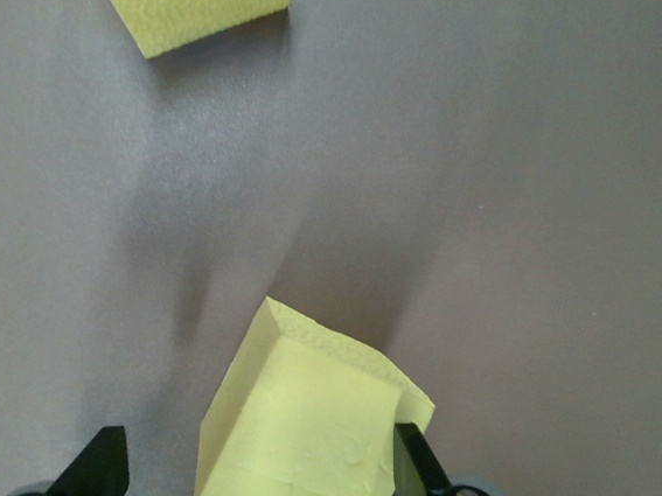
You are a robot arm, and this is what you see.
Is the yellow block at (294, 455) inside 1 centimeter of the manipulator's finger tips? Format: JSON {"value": false}
